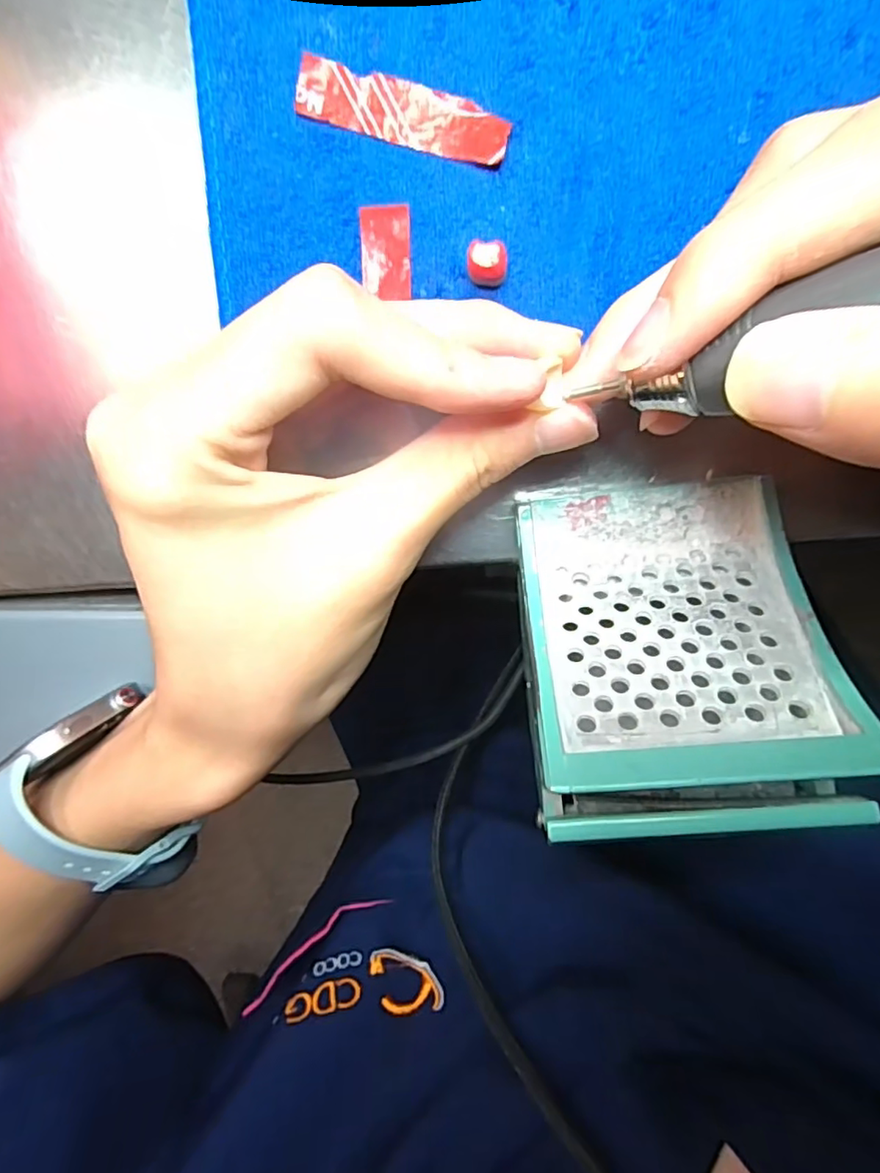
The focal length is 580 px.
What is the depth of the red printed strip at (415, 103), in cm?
15.6
